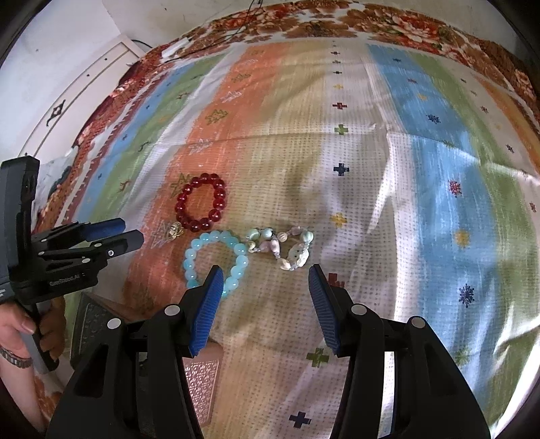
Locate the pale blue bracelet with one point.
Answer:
[216,260]

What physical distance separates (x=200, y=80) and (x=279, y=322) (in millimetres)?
521

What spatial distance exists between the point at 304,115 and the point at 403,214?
177 mm

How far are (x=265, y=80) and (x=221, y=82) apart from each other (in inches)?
4.20

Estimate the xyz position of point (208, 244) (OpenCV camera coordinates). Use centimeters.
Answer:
(-6.2, 2.4, 20.6)

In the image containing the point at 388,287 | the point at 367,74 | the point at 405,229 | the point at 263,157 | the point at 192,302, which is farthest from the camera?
the point at 367,74

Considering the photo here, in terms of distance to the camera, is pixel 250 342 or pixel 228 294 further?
pixel 228 294

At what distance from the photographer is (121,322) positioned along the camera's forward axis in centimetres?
6.1

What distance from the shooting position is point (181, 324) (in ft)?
0.23

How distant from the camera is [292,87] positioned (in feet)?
0.96

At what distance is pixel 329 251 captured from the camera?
0.17 metres

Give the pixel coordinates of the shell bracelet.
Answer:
(281, 246)

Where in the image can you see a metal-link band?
(15, 358)

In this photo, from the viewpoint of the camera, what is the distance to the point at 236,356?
0.15 m

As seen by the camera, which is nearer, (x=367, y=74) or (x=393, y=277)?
(x=393, y=277)

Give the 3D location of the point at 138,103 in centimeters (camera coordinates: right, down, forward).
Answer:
(-40.3, -36.4, 47.0)

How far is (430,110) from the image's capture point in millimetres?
207

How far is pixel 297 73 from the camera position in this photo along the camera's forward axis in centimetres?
31.1

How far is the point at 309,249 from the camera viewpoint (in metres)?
0.18

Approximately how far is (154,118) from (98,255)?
1.265 ft
